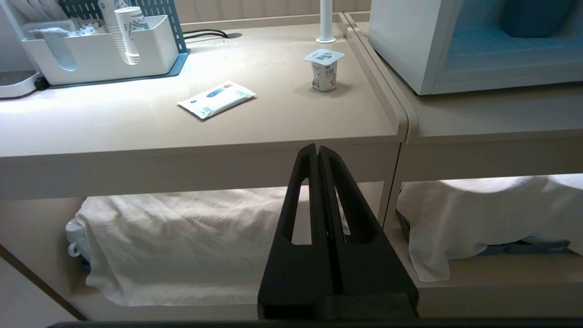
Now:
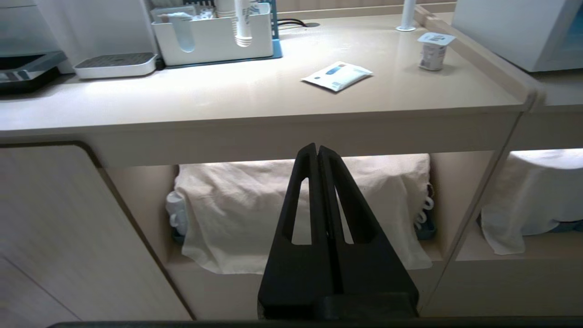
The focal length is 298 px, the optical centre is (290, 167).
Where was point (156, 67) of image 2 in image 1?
[36, 87]
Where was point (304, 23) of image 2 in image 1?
[226, 34]
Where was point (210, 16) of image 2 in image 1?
[91, 32]
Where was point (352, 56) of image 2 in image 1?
[251, 73]
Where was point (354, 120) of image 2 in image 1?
[211, 153]
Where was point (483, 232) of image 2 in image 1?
[409, 256]
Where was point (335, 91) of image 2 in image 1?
[202, 118]
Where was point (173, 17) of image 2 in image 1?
[47, 33]
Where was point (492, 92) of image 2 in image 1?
[372, 119]
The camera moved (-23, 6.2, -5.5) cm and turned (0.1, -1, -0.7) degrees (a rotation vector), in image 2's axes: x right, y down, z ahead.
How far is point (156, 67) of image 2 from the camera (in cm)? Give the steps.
Match in image 1: (36, 87)
Lens distortion: small
Without the rotation = (36, 87) rotated by (-0.1, 1, 0.7) degrees = (46, 86)
Shift in x = 46 - 156 = -110 px
Pixels from centre = 46 - 290 = -244 px
Depth = (focal length · move right - pixels from centre · move ahead) / shift = (298 · (-23) - (-244) · (-5.5)) / (-110) = (-6854 - 1342) / (-110) = -8196 / (-110) = 74.5 cm
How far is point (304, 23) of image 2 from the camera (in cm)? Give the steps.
Match in image 1: (226, 34)
Lens distortion: small
Without the rotation = (226, 34) rotated by (-0.1, 1, 0.7) degrees = (233, 34)
Shift in x = 233 - 304 = -71 px
Pixels from centre = 233 - 290 = -57 px
Depth = (focal length · move right - pixels from centre · move ahead) / shift = (298 · (-23) - (-57) · (-5.5)) / (-71) = (-6854 - 313.5) / (-71) = -7167.5 / (-71) = 101.0 cm
